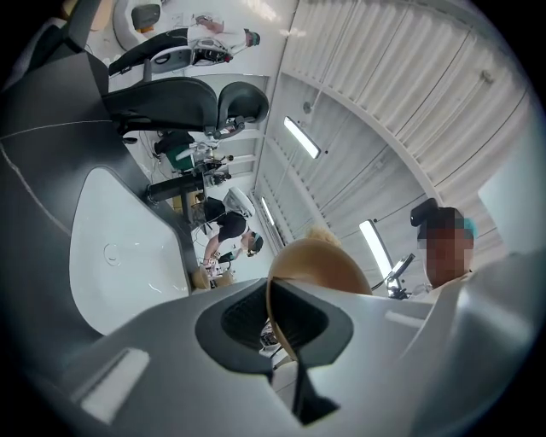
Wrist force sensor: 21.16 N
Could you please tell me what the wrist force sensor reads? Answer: It reads 21.16 N.
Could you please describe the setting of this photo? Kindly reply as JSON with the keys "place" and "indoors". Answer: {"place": "a large workspace", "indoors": true}
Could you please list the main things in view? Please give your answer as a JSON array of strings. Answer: ["gripper jaws", "tan rounded bowl-like object", "white tray or dish", "dark tabletop", "black office chair", "people", "ceiling lights"]
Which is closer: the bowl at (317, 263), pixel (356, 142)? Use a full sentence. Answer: Out of the bowl at (317, 263) and pixel (356, 142), closest to the camera is the bowl at (317, 263).
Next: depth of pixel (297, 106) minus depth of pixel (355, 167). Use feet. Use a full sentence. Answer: Compared with pixel (355, 167), pixel (297, 106) is farther from the lens by 1.8 feet.
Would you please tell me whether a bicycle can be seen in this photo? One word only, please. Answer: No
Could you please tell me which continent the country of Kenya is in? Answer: Kenya is in Africa.
